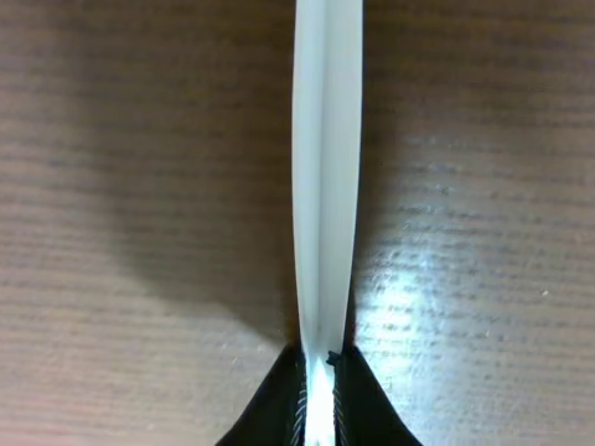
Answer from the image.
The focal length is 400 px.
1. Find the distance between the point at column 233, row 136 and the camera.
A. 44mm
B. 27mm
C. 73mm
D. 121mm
C
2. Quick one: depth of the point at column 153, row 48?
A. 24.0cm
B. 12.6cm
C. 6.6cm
C
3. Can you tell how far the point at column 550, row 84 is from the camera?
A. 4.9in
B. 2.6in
B
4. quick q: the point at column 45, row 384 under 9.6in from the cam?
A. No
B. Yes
B
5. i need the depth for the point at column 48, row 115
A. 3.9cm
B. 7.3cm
B
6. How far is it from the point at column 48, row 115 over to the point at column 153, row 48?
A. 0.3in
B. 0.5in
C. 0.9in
C
